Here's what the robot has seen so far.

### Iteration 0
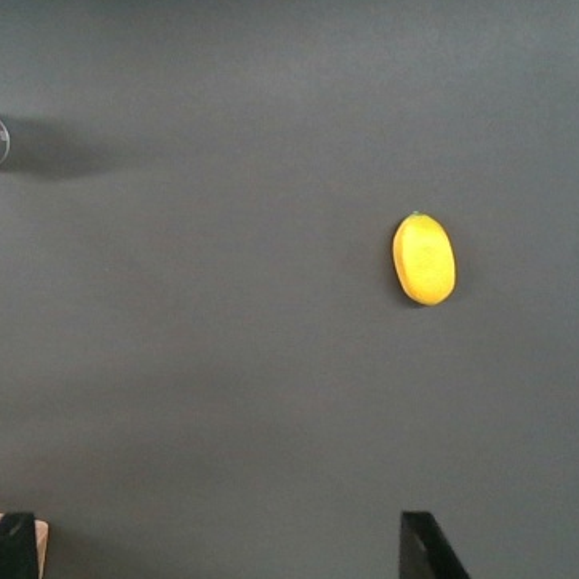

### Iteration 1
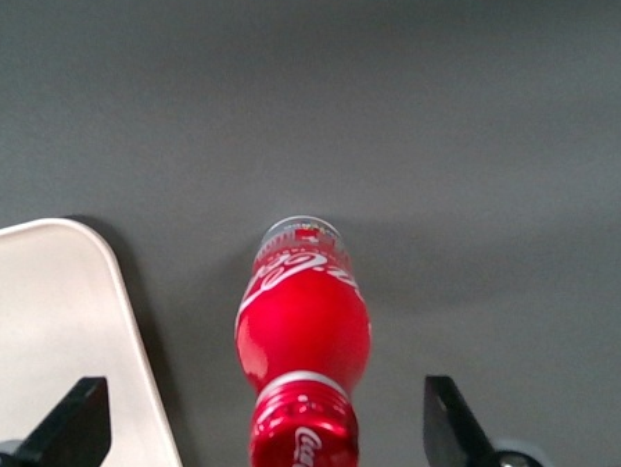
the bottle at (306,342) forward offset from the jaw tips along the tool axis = 11 millimeters
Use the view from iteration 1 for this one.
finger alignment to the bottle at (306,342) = right 13 millimeters, then up 9 millimeters
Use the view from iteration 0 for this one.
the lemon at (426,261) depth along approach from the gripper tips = 404 millimeters
